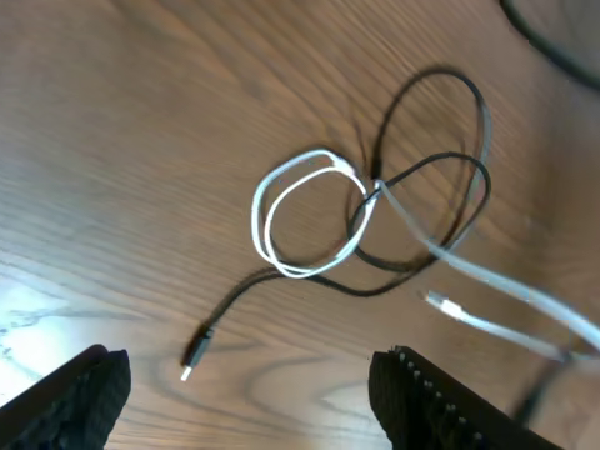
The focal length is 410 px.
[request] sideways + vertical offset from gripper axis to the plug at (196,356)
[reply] left 45 millimetres / down 171 millimetres
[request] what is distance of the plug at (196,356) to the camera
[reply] 332 millimetres
